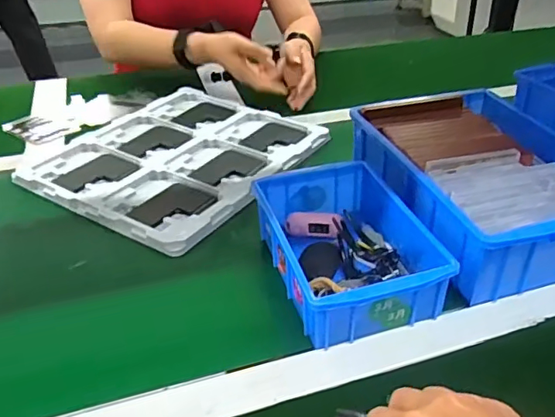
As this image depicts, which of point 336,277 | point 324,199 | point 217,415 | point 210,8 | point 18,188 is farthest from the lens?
point 210,8

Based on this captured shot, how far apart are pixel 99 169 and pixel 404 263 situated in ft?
1.299

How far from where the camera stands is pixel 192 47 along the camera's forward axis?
2.777 ft

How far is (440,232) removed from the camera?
1.671 feet

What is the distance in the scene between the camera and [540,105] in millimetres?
609

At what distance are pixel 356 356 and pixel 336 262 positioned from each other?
0.102m

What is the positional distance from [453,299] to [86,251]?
37.2 centimetres

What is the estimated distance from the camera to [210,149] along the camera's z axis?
2.397 ft

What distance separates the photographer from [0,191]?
2.142ft

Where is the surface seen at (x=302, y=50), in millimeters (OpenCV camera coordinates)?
(40, -252, 855)

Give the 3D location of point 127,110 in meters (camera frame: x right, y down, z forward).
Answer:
(-0.229, -0.150, 0.835)

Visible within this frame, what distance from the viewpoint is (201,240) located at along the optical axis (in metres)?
0.575

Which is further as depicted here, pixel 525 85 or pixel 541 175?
pixel 525 85

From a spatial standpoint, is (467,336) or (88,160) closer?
(467,336)

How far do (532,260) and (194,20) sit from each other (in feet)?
2.436

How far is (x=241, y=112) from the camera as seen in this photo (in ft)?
2.647

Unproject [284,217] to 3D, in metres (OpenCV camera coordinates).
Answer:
(0.008, 0.010, 0.574)

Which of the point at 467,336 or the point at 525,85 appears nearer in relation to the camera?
the point at 467,336

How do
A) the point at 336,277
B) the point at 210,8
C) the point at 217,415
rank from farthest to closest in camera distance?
the point at 210,8 > the point at 336,277 > the point at 217,415

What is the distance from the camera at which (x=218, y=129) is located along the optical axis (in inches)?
30.33

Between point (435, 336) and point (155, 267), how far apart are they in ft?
0.921

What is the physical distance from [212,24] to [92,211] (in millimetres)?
429

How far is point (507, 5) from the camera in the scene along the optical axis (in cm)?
136.6
